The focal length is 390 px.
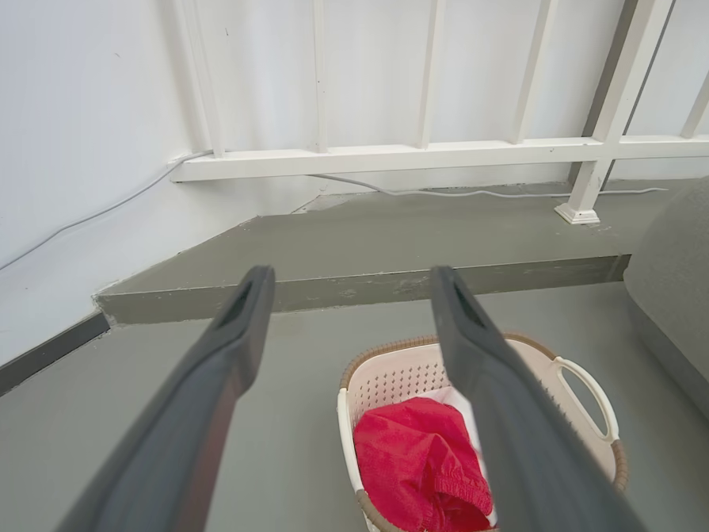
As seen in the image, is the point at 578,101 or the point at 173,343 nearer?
the point at 173,343

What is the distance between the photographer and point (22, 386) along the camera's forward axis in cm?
59.1

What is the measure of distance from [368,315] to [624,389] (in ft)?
1.389

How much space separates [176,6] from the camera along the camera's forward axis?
556 millimetres

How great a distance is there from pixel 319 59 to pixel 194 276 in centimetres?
43.8

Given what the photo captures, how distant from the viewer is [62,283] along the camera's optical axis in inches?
23.35

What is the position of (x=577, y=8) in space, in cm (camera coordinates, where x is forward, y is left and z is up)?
(82.0, -48.6, 56.0)

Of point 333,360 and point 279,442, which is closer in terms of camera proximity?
point 279,442

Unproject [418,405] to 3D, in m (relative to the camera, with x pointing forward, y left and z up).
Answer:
(0.500, -0.082, -0.178)

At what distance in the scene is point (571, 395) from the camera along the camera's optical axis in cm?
47.0

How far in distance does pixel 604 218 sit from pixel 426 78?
1.776 ft

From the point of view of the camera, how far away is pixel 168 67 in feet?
1.929

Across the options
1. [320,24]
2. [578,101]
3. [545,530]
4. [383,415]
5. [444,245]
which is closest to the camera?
[545,530]

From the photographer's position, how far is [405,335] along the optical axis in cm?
69.6

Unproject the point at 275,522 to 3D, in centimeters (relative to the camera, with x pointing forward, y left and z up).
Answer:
(46.0, 9.5, -30.8)

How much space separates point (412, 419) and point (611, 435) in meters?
0.212

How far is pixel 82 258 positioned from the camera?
1.975 ft

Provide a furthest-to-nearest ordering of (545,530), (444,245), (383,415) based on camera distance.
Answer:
(444,245) → (383,415) → (545,530)

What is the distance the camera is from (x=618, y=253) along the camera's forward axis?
78.1 cm

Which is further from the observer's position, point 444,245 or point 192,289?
point 444,245

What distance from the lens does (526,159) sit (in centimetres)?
75.8

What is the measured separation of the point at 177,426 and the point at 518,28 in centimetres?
104.1

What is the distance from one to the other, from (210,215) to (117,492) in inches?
30.87
